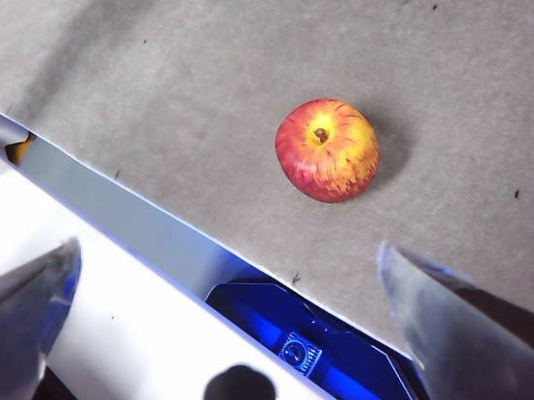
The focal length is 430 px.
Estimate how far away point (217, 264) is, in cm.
117.8
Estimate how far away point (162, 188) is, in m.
0.419
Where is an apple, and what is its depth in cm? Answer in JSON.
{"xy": [327, 150], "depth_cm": 29.0}
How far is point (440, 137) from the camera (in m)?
0.324
